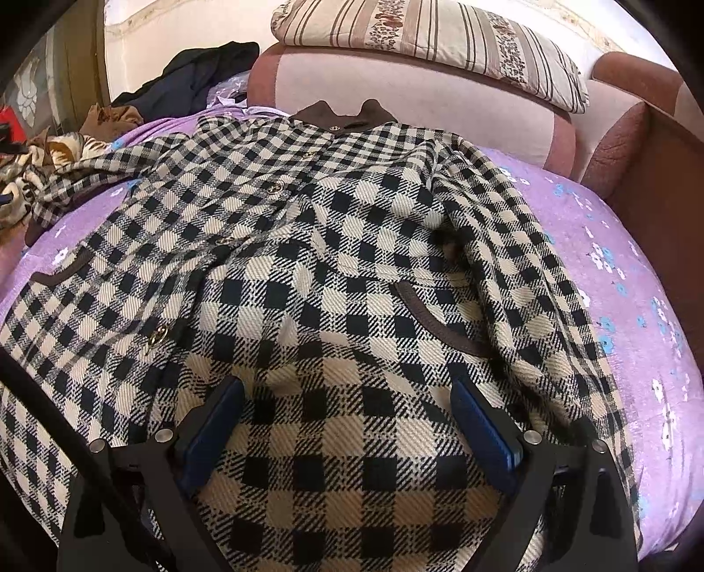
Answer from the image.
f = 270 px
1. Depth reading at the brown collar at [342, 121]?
35.9 cm.
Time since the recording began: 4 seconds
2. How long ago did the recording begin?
4 seconds
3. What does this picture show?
A black-and-cream checked garment with a brown collar is spread out on a purple flowered cover, with two gripper fingers in front of it.
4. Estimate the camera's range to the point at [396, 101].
45.6 cm.
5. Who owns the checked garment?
The photo can't tell me that.
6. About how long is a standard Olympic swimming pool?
50 metres
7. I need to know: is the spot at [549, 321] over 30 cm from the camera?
No.
